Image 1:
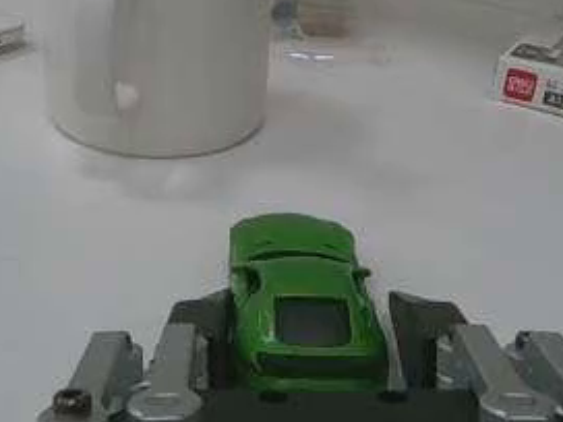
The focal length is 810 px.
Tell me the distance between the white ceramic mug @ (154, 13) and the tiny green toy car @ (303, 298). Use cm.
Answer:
12cm
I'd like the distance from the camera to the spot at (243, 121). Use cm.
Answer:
32cm
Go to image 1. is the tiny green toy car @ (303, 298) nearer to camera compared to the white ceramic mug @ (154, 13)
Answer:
yes
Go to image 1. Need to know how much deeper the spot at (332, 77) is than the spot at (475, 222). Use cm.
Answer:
11cm
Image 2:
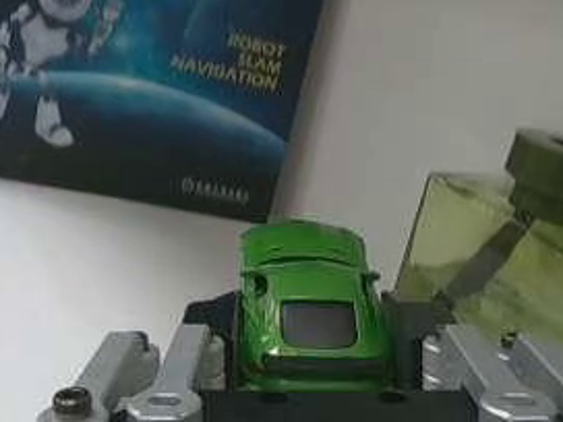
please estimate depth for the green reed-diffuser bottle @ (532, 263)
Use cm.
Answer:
28cm
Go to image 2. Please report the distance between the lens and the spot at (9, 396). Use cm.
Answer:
27cm
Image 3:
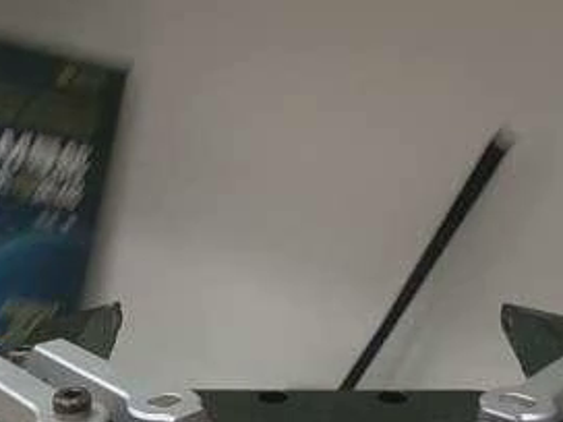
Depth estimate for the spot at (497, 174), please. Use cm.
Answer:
35cm
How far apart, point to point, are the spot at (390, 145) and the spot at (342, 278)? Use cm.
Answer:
7cm
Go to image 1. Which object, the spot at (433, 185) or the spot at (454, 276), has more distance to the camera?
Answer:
the spot at (433, 185)
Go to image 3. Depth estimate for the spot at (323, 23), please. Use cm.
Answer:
41cm
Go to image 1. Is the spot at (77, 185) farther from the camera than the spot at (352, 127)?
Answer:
no
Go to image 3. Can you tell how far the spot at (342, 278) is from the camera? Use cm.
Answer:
39cm
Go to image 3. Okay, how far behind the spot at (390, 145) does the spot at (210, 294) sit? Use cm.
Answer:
6cm
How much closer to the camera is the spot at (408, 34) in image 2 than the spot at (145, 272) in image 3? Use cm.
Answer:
9cm
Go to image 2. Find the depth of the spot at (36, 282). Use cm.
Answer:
35cm
